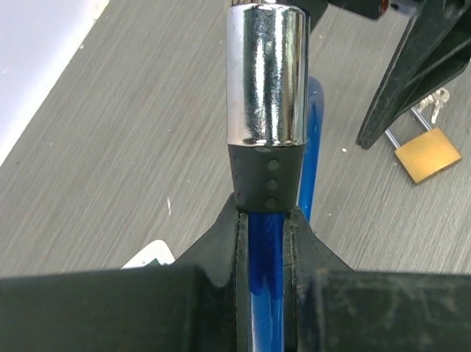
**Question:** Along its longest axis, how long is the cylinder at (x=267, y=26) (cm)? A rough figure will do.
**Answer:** Looks like 4 cm.

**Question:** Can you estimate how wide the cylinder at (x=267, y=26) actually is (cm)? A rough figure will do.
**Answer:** That'd be about 2 cm.

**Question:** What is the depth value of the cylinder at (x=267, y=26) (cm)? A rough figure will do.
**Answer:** Somewhere near 10 cm.

